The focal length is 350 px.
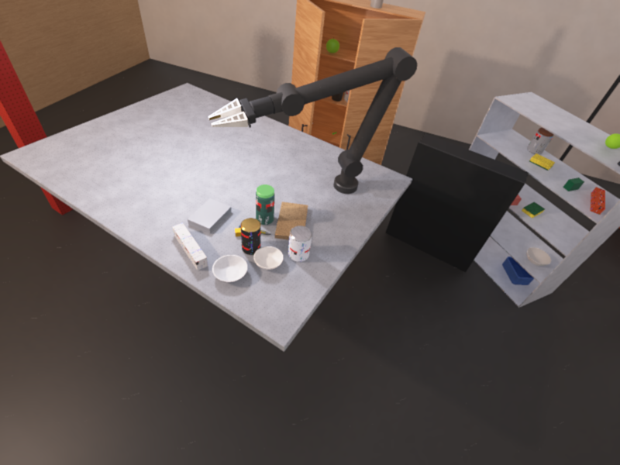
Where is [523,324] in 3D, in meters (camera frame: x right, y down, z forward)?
(1.257, 0.541, 2.073)

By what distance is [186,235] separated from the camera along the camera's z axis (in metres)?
1.195

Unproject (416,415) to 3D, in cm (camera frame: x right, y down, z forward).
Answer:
(50.0, 85.7, 165.3)

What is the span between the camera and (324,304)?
2026 mm

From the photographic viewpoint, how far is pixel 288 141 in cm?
176.1

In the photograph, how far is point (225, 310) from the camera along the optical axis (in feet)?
3.539

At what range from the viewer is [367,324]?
77.41 inches

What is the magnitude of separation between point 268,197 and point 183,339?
39.62 inches

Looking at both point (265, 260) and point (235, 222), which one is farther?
point (235, 222)

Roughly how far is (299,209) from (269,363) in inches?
33.29

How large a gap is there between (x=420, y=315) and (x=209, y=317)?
3.910 feet

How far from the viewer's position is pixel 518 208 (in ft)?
6.751

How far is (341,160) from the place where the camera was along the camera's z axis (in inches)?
57.05

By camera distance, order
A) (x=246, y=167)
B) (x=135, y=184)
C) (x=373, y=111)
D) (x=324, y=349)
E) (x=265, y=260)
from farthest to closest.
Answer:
(x=324, y=349)
(x=246, y=167)
(x=135, y=184)
(x=373, y=111)
(x=265, y=260)

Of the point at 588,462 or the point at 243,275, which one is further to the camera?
the point at 588,462

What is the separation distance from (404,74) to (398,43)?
674 mm

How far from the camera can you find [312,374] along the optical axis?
173.6 centimetres
